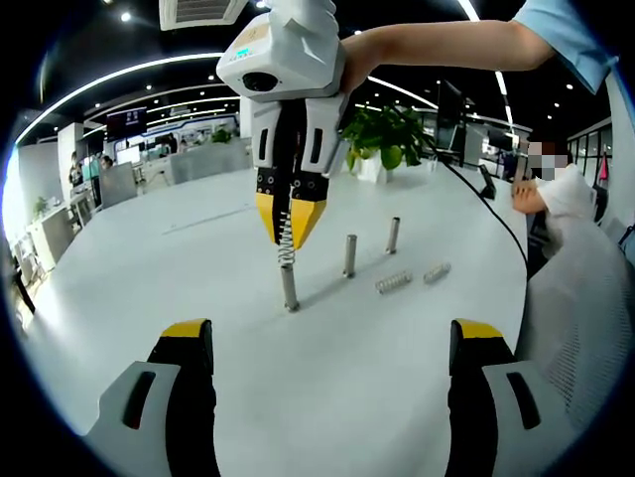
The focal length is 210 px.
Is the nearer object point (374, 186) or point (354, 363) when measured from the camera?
point (354, 363)

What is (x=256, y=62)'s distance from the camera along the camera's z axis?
0.263 ft

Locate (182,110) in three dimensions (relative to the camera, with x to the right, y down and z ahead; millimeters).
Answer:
(-4174, -3515, 4263)

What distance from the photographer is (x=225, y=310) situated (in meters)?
0.21

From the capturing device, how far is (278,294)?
0.24 metres

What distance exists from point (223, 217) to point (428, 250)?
444mm

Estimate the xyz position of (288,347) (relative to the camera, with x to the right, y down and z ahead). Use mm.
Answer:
(-36, 109, 176)

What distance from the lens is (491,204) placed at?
23.35 inches

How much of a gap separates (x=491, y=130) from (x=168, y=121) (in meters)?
9.06

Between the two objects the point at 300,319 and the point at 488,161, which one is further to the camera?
the point at 488,161

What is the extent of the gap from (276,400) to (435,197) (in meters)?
0.68

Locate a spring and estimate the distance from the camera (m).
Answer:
[286,242], 0.183 m

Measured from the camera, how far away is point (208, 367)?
0.07 metres

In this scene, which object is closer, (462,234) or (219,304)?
(219,304)

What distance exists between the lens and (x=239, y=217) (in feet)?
1.49

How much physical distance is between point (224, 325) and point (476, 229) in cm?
52.6

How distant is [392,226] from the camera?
1.004 feet

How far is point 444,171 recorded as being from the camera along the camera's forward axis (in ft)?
3.80
